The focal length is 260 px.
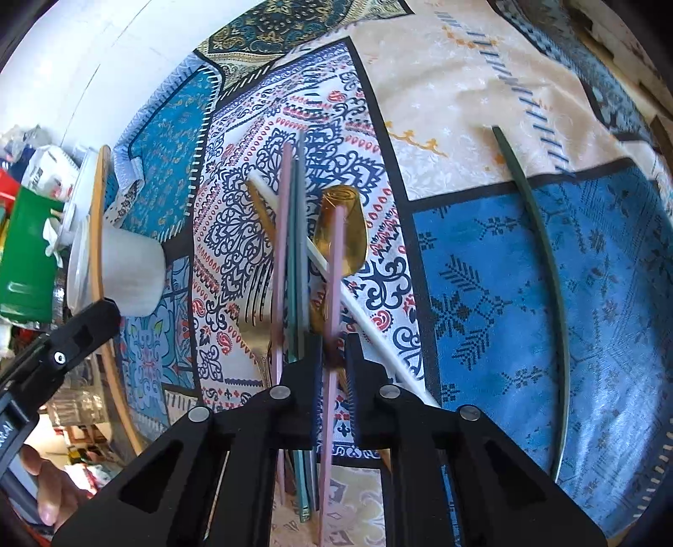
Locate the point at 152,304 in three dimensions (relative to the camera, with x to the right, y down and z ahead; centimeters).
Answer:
(-17.4, 2.5, 21.2)

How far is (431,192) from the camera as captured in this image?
12.4cm

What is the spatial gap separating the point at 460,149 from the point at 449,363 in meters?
0.11

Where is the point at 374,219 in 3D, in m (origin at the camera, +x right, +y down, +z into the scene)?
(0.024, -0.032, 0.136)

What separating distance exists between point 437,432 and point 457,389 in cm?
5.3

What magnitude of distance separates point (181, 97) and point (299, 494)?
47.5cm

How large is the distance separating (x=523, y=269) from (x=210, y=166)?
10.16 inches

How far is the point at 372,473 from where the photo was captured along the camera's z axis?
11.4cm

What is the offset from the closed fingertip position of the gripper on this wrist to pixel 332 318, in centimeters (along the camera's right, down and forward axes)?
(0.1, -1.8, -0.9)

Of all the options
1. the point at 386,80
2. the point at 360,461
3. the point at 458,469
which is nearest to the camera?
the point at 458,469

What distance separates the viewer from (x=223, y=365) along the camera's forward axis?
0.556 ft

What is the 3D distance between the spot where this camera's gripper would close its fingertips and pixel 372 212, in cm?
7.6

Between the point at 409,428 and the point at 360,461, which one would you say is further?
the point at 360,461

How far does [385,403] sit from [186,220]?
0.23 metres

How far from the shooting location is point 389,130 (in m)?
0.14

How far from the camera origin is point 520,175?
0.331ft

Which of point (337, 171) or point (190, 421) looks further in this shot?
point (337, 171)

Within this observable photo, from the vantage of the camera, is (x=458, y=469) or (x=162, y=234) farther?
(x=162, y=234)

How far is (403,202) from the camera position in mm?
130

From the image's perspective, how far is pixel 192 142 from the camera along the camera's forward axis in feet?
0.80

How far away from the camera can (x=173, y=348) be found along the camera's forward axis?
7.86 inches

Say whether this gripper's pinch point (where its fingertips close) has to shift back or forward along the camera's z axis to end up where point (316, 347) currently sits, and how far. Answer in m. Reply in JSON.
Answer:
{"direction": "back", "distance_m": 0.023}

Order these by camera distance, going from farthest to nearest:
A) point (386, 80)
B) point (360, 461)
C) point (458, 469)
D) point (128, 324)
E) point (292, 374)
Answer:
1. point (128, 324)
2. point (386, 80)
3. point (360, 461)
4. point (292, 374)
5. point (458, 469)

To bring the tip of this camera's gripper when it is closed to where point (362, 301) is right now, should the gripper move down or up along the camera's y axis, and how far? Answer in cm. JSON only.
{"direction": "up", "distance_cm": 2.4}

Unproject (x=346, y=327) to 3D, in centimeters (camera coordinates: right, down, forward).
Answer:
(0.9, 2.6, 13.4)

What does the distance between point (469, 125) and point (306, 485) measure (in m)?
0.24

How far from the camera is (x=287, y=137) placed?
0.571 feet
